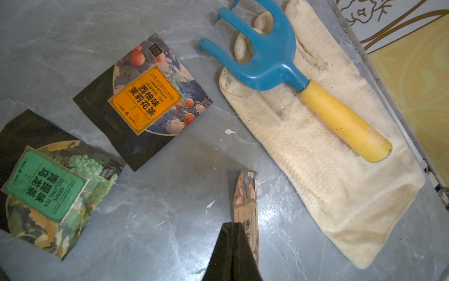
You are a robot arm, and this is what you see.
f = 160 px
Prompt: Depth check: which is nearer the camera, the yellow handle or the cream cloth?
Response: the yellow handle

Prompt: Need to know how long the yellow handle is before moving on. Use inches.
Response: 3.9 inches

